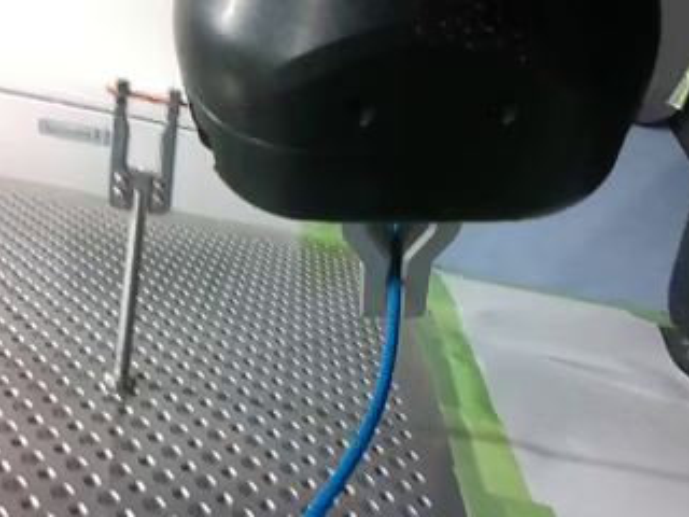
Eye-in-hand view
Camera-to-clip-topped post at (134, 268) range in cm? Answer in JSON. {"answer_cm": 35.8}
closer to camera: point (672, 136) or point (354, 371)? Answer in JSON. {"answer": "point (354, 371)"}
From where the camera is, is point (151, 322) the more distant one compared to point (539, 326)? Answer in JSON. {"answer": false}
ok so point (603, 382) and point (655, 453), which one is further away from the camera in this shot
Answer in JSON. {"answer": "point (603, 382)"}
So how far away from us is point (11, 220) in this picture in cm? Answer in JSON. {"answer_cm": 60.3}
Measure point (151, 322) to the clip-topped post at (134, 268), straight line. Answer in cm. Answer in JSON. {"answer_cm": 11.4}
